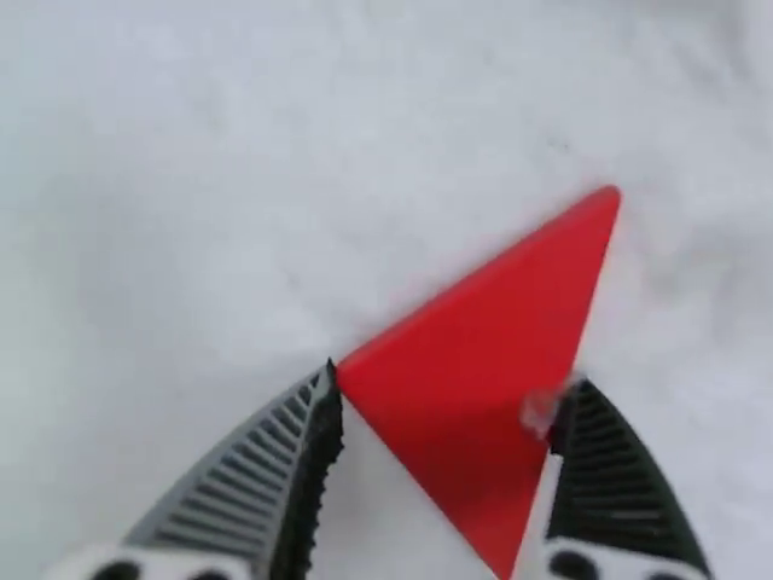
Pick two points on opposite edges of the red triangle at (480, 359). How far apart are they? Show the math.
Real size ≈ 3.8 cm
Edge pixels: (386, 332), (560, 383)
Size in the image = √((560 − 386)² + (383 − 332)²) = 181 px
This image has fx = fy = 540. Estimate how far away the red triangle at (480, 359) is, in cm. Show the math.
Distance = focal length × real size ÷ size in the image = 540 × 3.8 ÷ 181 = 11.3 cm
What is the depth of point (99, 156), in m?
0.11
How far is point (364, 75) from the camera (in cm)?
10.3
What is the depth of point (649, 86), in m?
0.10
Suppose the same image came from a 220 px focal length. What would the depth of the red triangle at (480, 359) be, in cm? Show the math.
Distance = focal length × real size ÷ size in the image = 220 × 3.8 ÷ 181 = 4.6 cm
